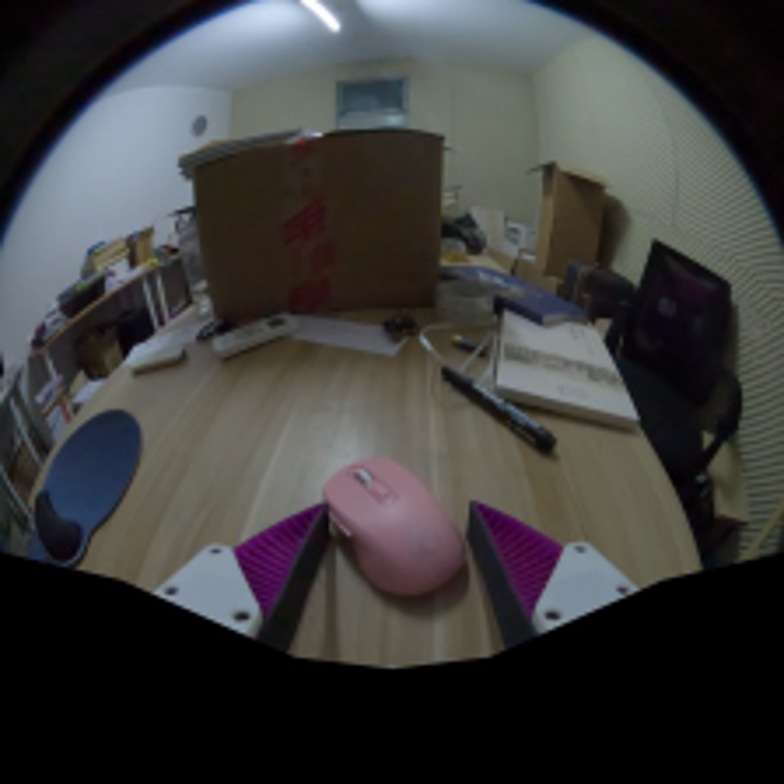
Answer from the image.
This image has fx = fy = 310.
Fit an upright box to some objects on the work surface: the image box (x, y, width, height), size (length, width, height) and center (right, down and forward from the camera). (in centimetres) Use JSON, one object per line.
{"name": "pink computer mouse", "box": [322, 458, 144, 137], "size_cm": [9.6, 5.9, 3.7], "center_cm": [-0.1, 8.5, 17.7]}

